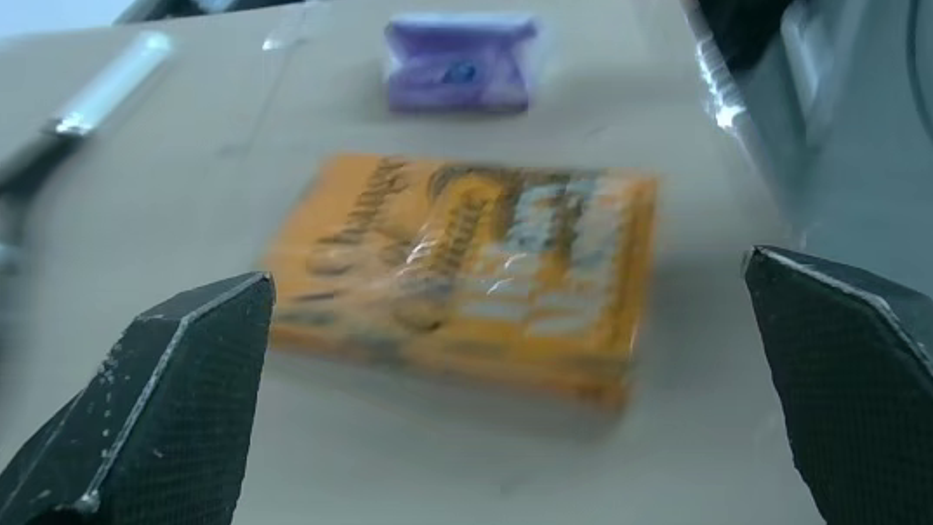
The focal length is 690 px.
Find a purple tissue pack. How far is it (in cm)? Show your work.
Position in the image: (454, 59)
Edges: (390, 63), (535, 63)
Apparent size = 535 - 390 = 145 px
True size ~ 12.2 cm
Distance = focal length * true size / apparent size = 690 * 12.2 / 145 = 58.1 cm
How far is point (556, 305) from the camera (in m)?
0.365
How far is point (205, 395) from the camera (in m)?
0.075
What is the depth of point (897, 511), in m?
0.067
